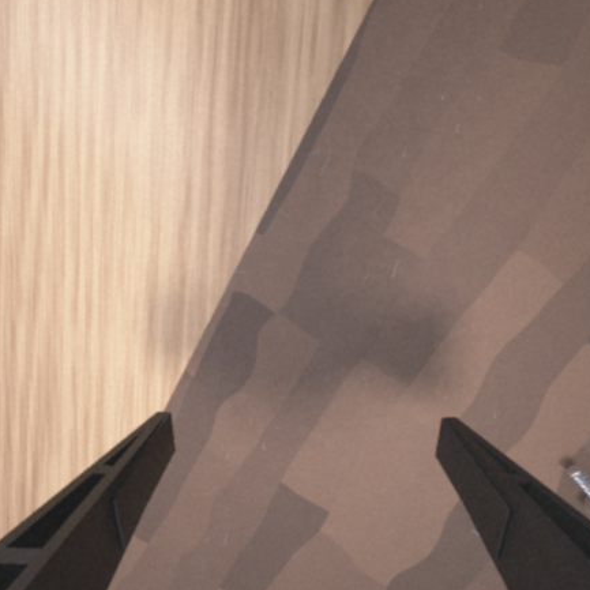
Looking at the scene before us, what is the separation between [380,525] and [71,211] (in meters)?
0.27

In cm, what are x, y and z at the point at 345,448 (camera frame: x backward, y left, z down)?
(-17.6, -2.9, 8.8)

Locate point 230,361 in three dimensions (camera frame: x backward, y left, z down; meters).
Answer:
(-0.189, 0.038, 0.041)

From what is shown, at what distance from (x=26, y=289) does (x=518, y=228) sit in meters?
0.30

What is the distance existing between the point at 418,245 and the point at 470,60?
86mm

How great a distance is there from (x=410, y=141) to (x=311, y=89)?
5.8 centimetres

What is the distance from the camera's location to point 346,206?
0.568ft

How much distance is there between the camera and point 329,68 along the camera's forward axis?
0.17 meters

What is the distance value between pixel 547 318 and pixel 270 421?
15.2cm

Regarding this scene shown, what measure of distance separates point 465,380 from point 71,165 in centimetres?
26.6

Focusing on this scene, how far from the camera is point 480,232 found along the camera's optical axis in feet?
0.52

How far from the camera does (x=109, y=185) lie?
204 millimetres

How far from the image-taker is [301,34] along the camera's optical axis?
6.95 inches

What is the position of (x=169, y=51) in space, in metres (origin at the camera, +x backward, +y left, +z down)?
(-0.193, 0.071, -0.137)

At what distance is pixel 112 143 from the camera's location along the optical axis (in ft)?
0.67

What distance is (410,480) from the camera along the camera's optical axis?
0.17 meters

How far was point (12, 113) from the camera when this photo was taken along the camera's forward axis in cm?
21.8

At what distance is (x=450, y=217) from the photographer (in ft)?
0.53
